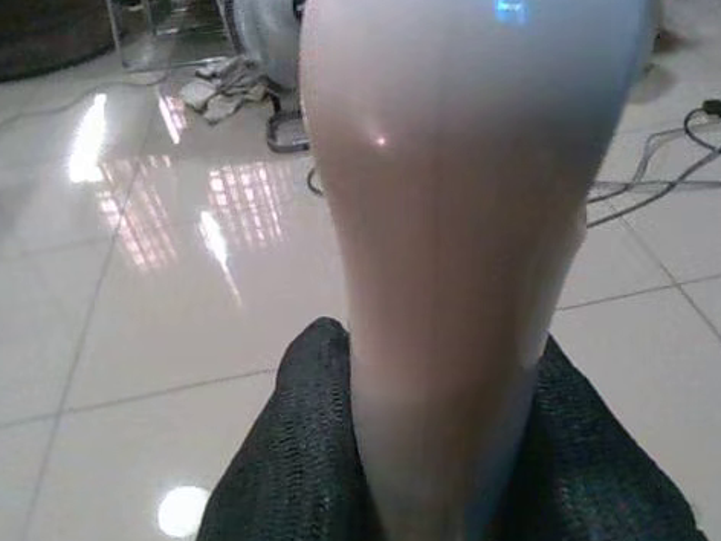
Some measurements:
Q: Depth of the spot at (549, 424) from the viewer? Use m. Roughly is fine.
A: approximately 0.07 m
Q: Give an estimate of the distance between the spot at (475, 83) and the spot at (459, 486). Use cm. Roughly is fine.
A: approximately 4 cm
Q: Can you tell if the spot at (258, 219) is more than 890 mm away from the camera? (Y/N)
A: Y
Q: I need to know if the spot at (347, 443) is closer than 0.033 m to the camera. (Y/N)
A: N
